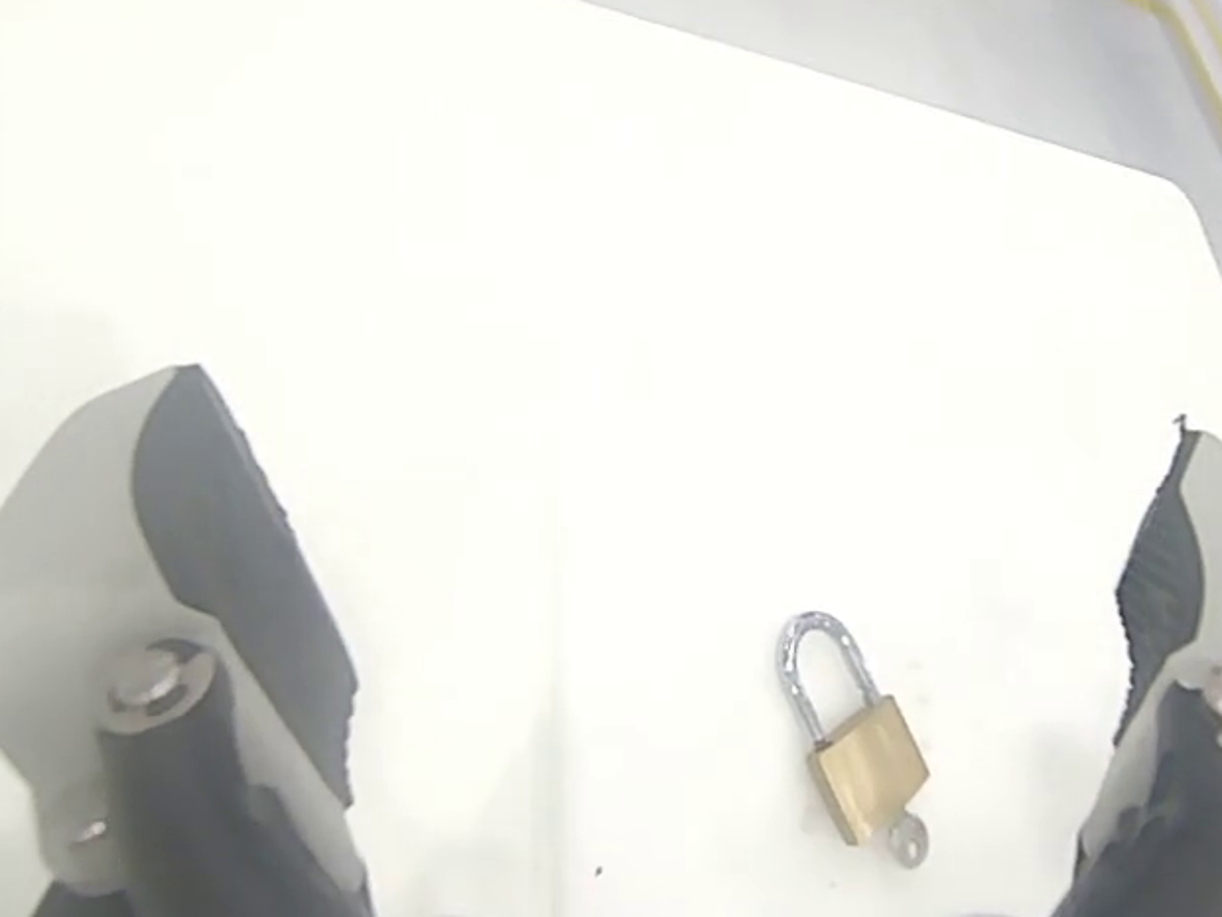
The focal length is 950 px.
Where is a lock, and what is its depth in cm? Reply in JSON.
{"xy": [864, 766], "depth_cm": 33.6}
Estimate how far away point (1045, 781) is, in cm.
39.8
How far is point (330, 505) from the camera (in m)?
0.26
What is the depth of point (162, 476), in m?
0.09
